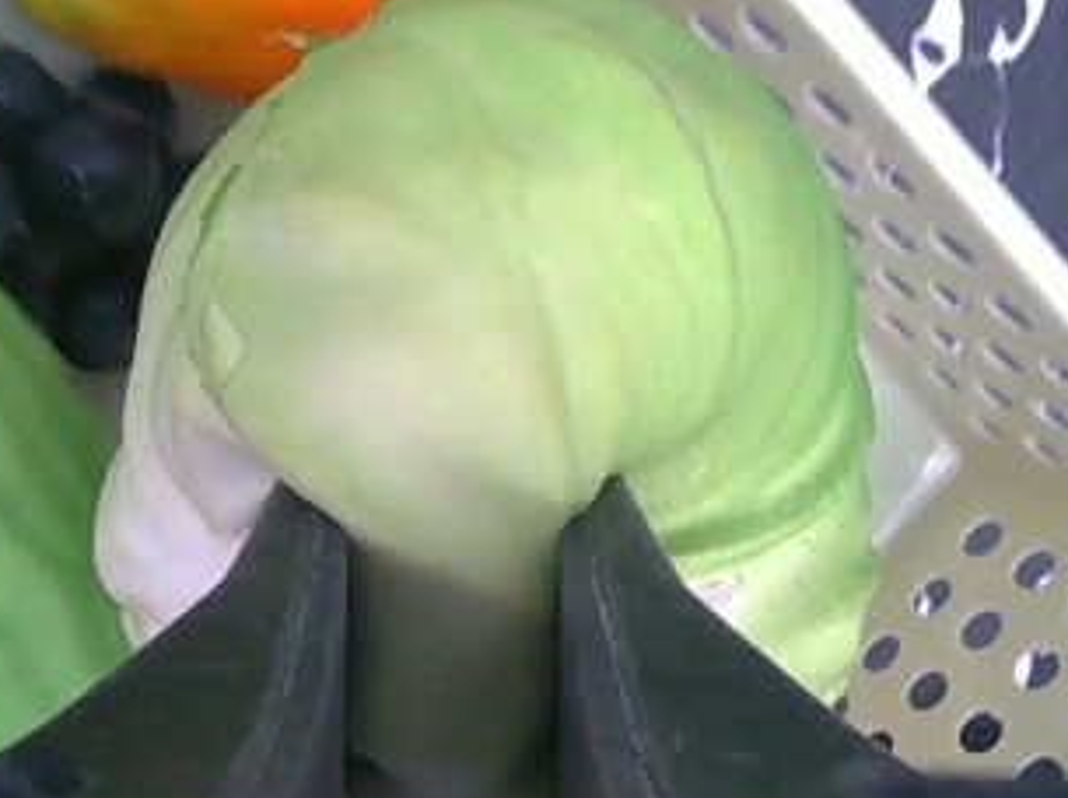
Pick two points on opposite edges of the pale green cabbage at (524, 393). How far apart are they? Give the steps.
Actual span ≈ 7.6 cm
Edges: (112, 595), (845, 237)
Apparent span = √((845 - 112)² + (595 - 237)²) = 816 px
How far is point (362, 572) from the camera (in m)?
0.118
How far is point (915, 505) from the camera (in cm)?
30.3
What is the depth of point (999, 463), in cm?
28.9
